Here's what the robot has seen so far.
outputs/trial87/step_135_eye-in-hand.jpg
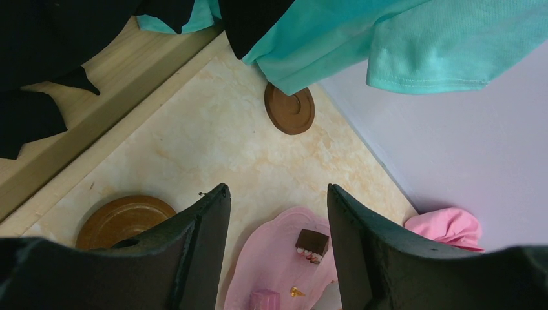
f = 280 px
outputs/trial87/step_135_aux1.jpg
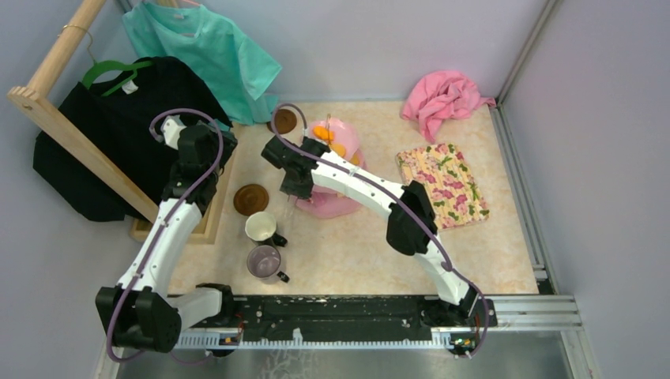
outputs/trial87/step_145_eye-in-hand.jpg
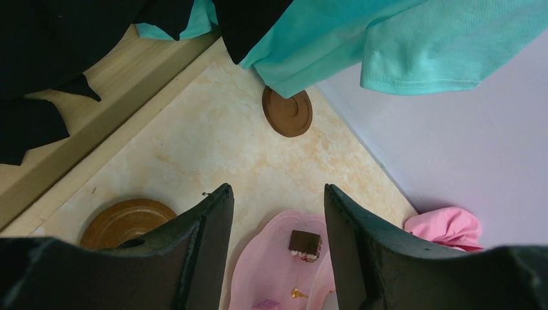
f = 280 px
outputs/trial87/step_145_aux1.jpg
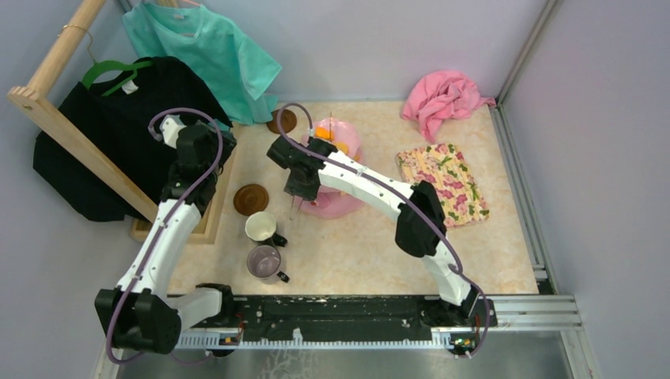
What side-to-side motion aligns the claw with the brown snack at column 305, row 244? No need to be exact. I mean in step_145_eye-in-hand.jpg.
Right by 4cm.
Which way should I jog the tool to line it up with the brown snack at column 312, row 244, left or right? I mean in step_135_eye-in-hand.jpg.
Right.
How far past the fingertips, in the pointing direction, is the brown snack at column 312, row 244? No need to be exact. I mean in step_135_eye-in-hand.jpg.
9cm.
